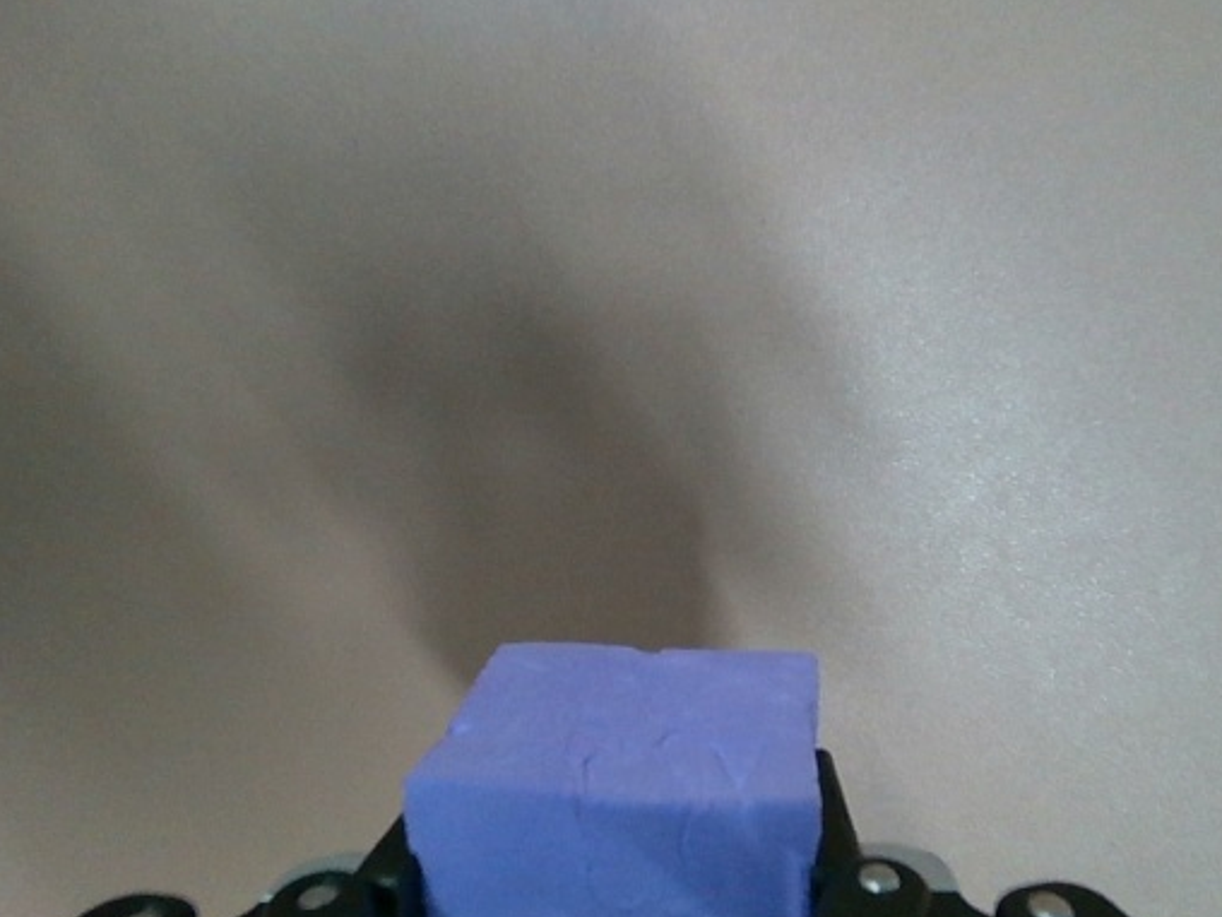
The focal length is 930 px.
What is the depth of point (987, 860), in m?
0.239
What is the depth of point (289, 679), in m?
0.250
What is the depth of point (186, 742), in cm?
25.5
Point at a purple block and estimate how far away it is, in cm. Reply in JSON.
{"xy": [612, 807], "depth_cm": 12.4}
